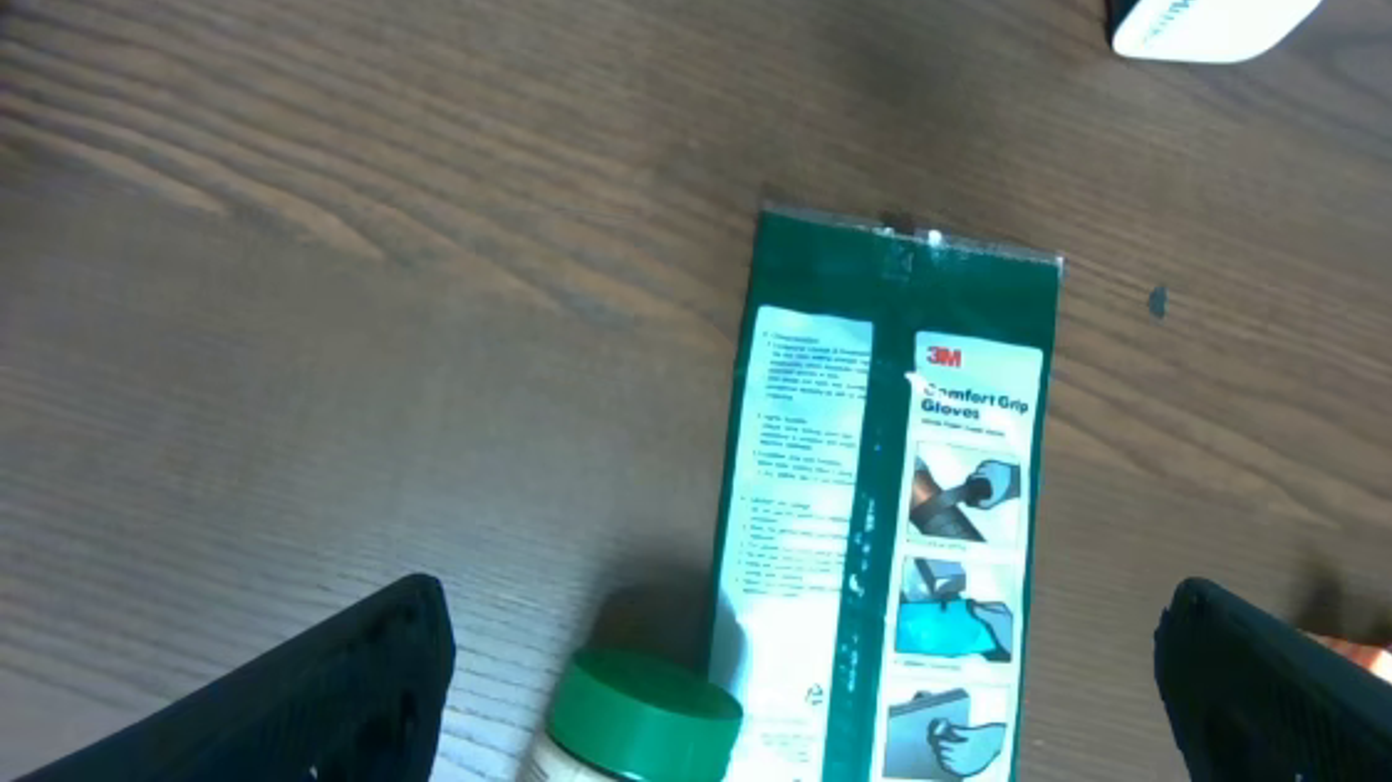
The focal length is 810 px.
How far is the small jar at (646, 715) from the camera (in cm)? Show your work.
Real size ~ 6.5 cm
Edge pixels: (548, 715), (741, 715)
Apparent size = 741 - 548 = 193 px
Distance from the camera = focal length * real size / apparent size = 810 * 6.5 / 193 = 27.3 cm
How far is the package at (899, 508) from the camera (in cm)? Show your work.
Real size ~ 13.4 cm
Edge pixels: (724, 491), (1032, 521)
Apparent size = sqrt((1032 - 724)**2 + (521 - 491)**2) = 309 px
Distance from the camera = focal length * real size / apparent size = 810 * 13.4 / 309 = 35.1 cm
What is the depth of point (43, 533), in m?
0.288
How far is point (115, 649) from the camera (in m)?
0.287
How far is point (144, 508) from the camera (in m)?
0.294
